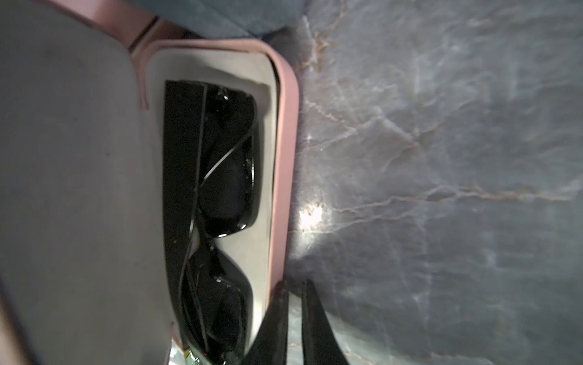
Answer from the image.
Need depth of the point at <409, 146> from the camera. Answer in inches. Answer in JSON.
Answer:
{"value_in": 2.6}
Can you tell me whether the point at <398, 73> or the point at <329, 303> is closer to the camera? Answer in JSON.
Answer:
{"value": "point at <398, 73>"}
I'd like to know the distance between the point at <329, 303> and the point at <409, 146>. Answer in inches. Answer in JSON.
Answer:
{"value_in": 2.8}
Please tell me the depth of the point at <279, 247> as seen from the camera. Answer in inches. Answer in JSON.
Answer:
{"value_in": 3.5}
